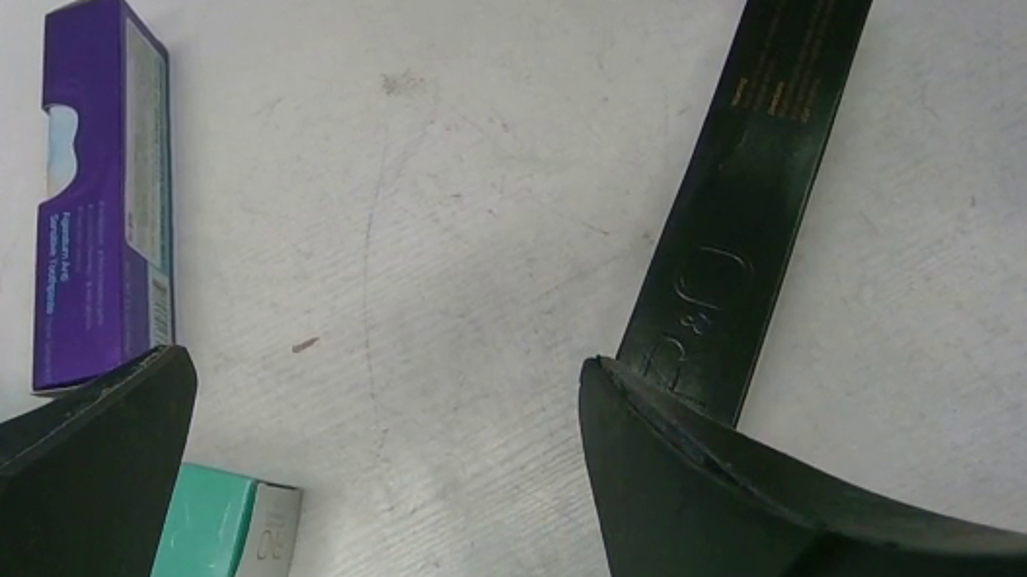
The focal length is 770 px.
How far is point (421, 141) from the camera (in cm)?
34.4
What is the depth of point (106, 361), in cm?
28.8
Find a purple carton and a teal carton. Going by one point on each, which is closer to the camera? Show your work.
Purple carton: at (104, 221), depth ≈ 30.9 cm
Teal carton: at (228, 533), depth ≈ 25.2 cm
Compare the depths: 25.2 < 30.9
Answer: teal carton
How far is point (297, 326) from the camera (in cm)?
32.7
